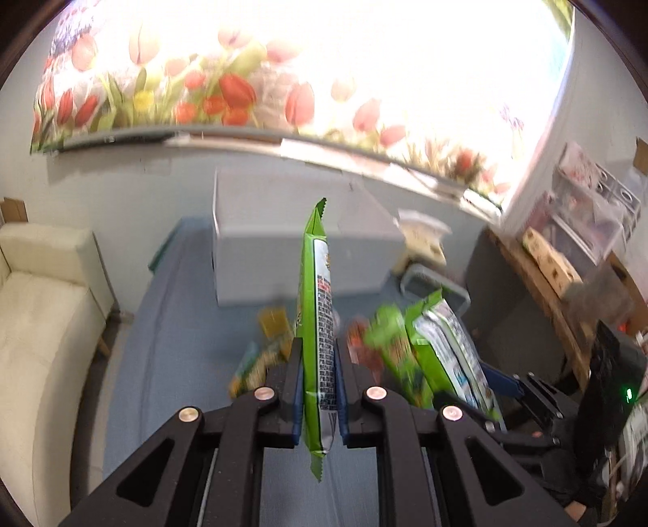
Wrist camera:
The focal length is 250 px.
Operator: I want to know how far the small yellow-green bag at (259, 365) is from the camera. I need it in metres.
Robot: around 0.259 metres
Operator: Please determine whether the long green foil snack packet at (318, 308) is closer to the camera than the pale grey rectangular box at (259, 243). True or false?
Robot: true
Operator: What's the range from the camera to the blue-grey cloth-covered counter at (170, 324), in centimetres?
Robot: around 28.5 centimetres
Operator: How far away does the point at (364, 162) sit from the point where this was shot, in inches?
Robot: around 24.8 inches
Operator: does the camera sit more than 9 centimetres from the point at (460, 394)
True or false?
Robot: true
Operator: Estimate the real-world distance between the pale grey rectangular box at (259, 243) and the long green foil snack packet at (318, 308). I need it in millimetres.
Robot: around 194 millimetres
